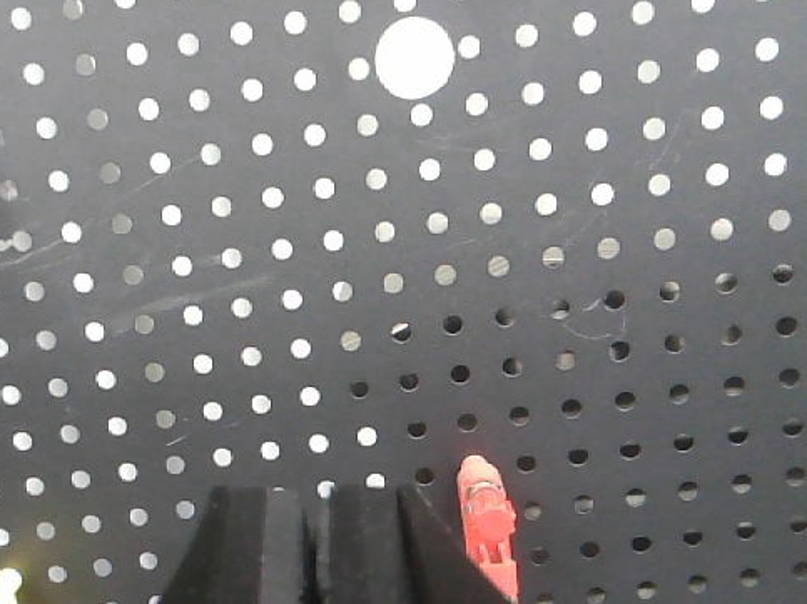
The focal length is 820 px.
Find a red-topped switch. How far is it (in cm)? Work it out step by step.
Pixel: (488, 516)
Opposite edges: (465, 533), (515, 526)
Size in the image = √((515 − 465)² + (533 − 526)²) = 50 px
Actual size ≈ 1.5 cm
Depth = focal length × actual size ÷ size in the image = 820 × 1.5 ÷ 50 = 24.6 cm
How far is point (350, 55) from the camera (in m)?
0.244
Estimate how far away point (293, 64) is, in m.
0.245
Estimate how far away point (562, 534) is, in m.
0.266
